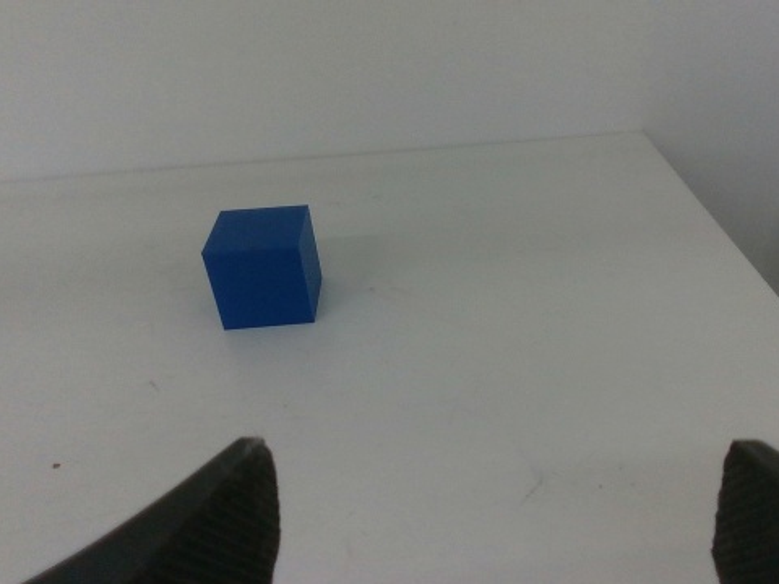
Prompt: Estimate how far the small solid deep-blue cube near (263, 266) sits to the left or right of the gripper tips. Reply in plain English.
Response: Centering the tool tip on the small solid deep-blue cube near (263, 266) calls for a sideways translation of 11.2 cm to the left.

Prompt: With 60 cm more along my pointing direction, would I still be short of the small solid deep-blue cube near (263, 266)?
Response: No.

